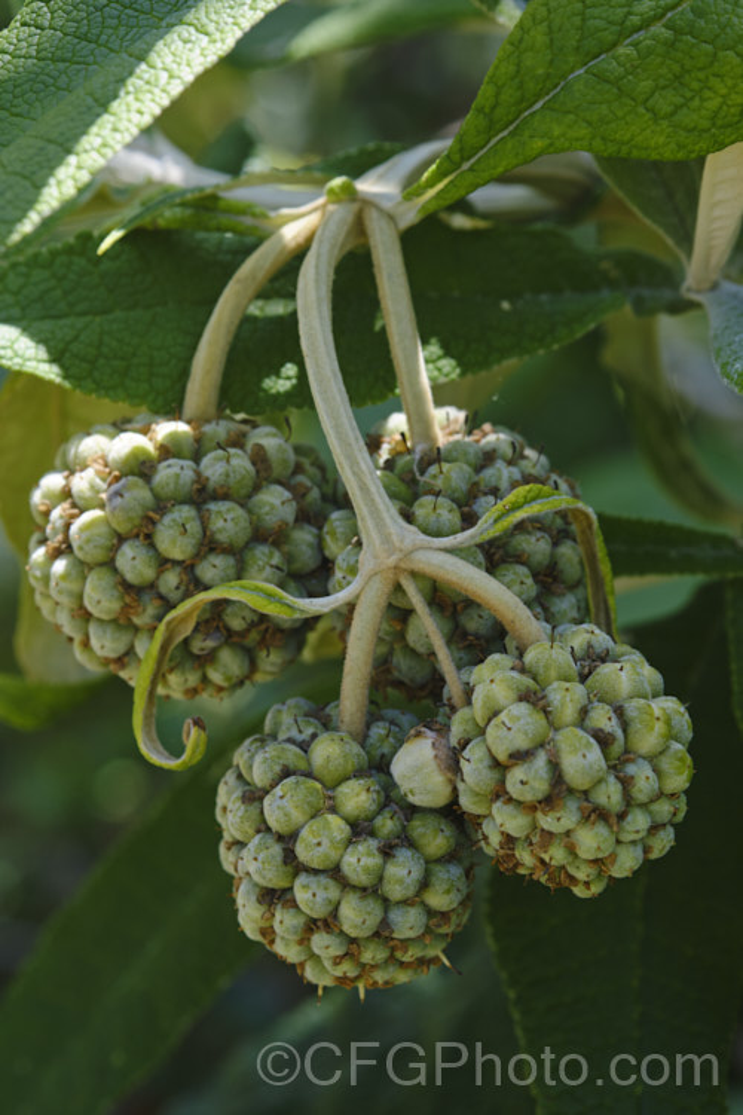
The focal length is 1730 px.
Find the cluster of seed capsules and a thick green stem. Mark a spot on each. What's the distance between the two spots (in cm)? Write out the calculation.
Cluster of seed capsules: at (407, 781), depth ≈ 13.2 cm
Thick green stem: at (333, 387), depth ≈ 13.9 cm
Offset in the image plane ≈ 3.1 cm
Depth offset = 13.9 - 13.2 = 0.7 cm
Distance = √(offset in the image plane² + depth offset²) = √(3.1² + 0.7²) = 3.2 cm
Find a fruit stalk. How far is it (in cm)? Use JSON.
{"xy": [401, 324], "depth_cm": 14.8}
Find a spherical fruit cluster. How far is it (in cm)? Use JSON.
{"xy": [179, 543], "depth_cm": 14.2}
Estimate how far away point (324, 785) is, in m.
0.133
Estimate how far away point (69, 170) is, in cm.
13.1
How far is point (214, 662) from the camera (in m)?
0.148
